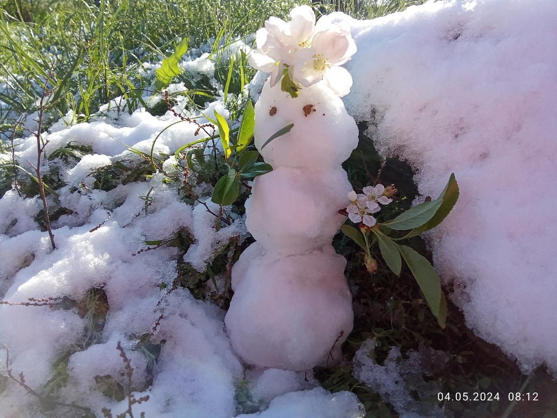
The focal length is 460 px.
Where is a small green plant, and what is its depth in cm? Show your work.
Pixel: (390, 244)
Endpoints: (367, 188), (446, 316)
Size in pixels = √((446 − 367)² + (316 − 188)²) = 150 px
Real size ≈ 11.0 cm
Depth = focal length × real size ÷ size in pixels = 460 × 11.0 ÷ 150 = 33.7 cm
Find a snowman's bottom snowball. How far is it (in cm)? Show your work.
Pixel: (291, 310)
Endpoints: (232, 346), (343, 276)
Size in pixels = √((343 − 232)² + (346 − 276)²) = 131 px
Real size ≈ 11.0 cm
Depth = focal length × real size ÷ size in pixels = 460 × 11.0 ÷ 131 = 38.6 cm
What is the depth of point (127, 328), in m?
0.412
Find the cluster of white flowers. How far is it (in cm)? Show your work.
Pixel: (305, 50)
Endpoints: (256, 39), (348, 59)
Size in pixels = √((348 − 256)² + (59 − 39)²) = 94 px
Real size ≈ 6.9 cm
Depth = focal length × real size ÷ size in pixels = 460 × 6.9 ÷ 94 = 33.8 cm
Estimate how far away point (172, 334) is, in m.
0.410
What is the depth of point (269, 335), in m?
0.378
